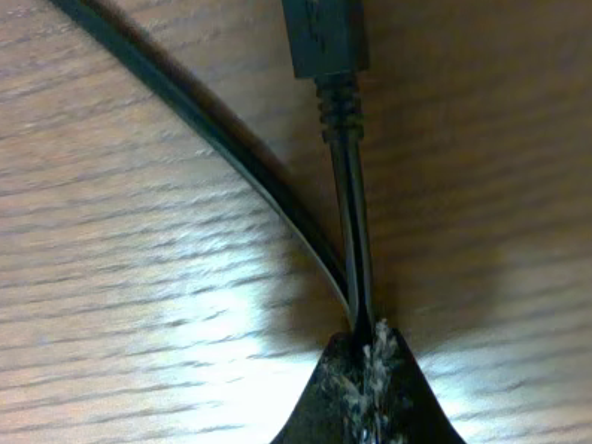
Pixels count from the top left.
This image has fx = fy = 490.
[request] distance camera pixel <421, 282>
Use cm.
[reply] about 8.9 centimetres
[request] Does pixel <504, 134> sit beyond the 14 centimetres mark from the camera? True or false?
[reply] false
[request] Camera distance of pixel <148, 90> in cm?
[reply] about 8.8 centimetres
[request] Determine whether pixel <573, 389> is positioned at a distance of less than 20 centimetres from the camera. True or false?
[reply] true
[request] What is the distance between the camera and pixel <288, 113> in cm?
[reply] about 8.4 centimetres
[request] How far does pixel <76, 102> lie from the point of view of this shot in cm?
[reply] about 9.1 centimetres
